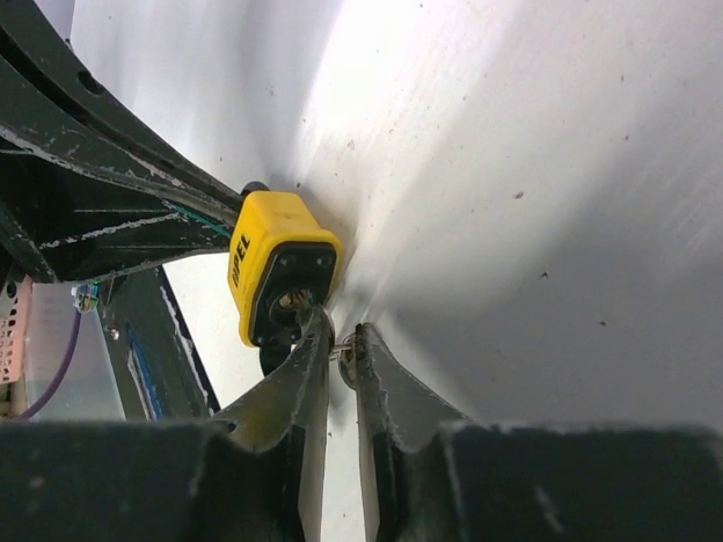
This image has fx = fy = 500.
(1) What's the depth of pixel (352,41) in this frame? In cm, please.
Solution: 17 cm
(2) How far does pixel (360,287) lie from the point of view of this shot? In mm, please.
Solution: 167 mm
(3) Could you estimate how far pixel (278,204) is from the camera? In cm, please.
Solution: 17 cm
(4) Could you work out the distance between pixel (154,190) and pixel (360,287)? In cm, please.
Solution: 8 cm
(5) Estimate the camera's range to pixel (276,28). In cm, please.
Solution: 21 cm
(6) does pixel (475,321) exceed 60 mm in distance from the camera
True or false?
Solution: True
